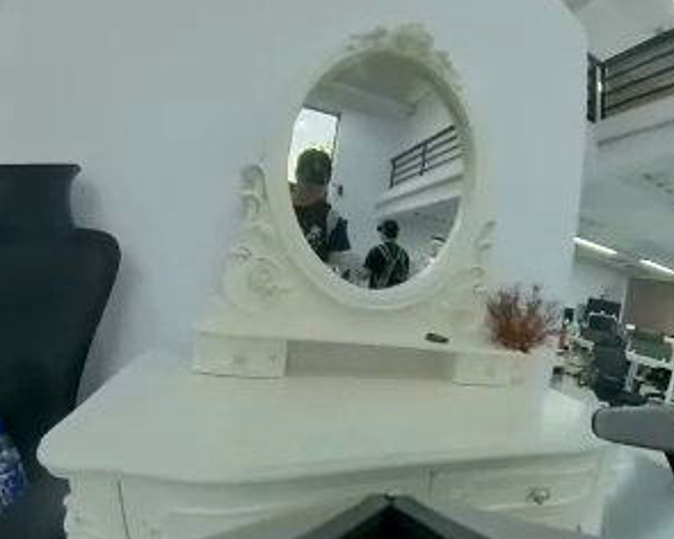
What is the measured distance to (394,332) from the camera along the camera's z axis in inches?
30.10

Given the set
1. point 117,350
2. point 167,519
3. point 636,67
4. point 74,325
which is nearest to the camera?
point 167,519

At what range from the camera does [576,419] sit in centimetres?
54.7

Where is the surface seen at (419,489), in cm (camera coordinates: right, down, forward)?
(10.6, 29.6, 39.6)

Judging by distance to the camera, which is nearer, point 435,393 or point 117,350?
point 435,393

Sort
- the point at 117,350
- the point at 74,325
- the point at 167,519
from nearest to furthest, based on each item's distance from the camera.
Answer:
the point at 167,519 → the point at 74,325 → the point at 117,350

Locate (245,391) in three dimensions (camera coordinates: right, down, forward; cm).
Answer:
(-15.5, 19.9, 54.5)

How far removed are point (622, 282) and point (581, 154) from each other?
444.8 centimetres

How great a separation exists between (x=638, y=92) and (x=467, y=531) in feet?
12.172

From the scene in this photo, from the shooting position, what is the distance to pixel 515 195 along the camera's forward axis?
877mm

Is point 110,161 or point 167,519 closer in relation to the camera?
point 167,519

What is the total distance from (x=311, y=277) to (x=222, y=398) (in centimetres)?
32.2

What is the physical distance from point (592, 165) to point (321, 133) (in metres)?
3.048

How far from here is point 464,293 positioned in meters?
0.831

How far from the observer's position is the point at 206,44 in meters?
0.770

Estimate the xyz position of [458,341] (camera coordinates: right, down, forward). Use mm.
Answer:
(290, 170, 781)

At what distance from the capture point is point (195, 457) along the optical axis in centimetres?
33.0

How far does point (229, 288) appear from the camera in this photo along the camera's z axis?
0.712 meters

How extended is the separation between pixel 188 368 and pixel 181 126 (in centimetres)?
54.2

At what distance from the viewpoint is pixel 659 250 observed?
3576mm

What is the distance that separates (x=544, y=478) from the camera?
425 mm

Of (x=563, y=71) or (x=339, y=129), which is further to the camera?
(x=563, y=71)

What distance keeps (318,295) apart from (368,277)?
132 mm
